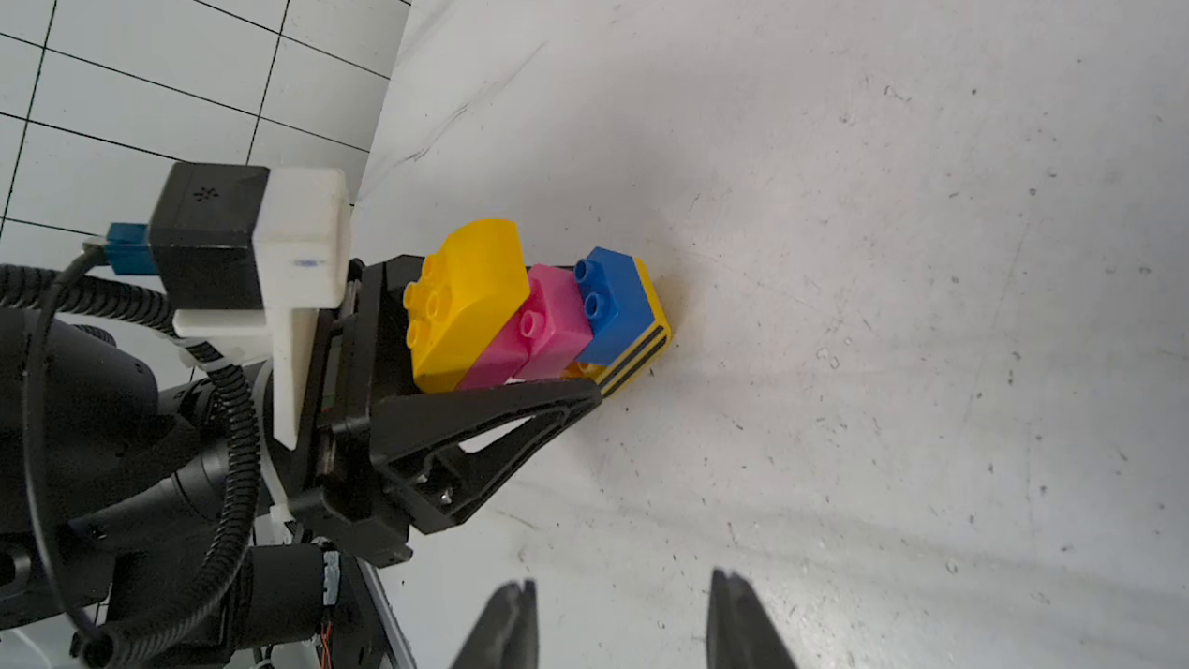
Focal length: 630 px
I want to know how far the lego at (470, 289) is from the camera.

Estimated at 218 mm.

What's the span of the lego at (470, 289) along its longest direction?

Probably 57 mm.

